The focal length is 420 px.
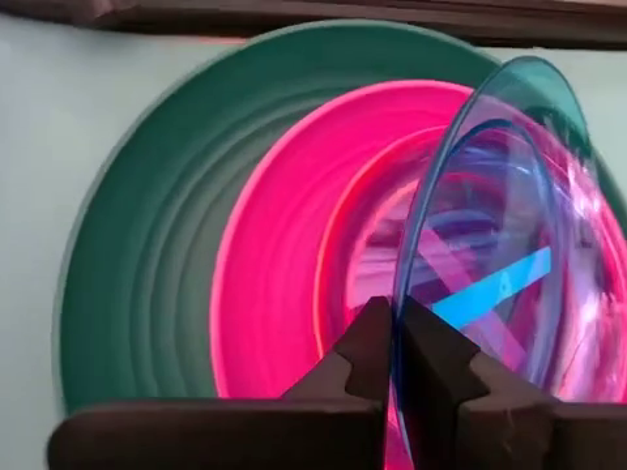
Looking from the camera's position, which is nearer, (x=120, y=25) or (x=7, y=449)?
(x=7, y=449)

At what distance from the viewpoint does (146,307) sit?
182 millimetres

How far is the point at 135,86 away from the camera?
0.203 meters

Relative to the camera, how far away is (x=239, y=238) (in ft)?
0.509

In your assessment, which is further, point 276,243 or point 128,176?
point 128,176

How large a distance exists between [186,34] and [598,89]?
25.0 centimetres

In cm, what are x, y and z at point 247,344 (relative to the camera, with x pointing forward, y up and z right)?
(14.8, -3.8, -2.2)

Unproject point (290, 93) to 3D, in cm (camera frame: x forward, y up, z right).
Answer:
(20.4, 6.8, -1.0)

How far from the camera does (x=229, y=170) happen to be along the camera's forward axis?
20.1 cm

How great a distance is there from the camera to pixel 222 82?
194 millimetres

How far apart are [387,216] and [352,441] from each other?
0.138m

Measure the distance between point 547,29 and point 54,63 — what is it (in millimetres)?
267

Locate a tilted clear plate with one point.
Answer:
(502, 248)

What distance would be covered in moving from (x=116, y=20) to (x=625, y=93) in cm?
30.0

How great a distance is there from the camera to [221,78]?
0.193 metres

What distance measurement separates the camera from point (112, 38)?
205mm

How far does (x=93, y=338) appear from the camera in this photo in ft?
0.562

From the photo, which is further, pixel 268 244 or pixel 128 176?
pixel 128 176
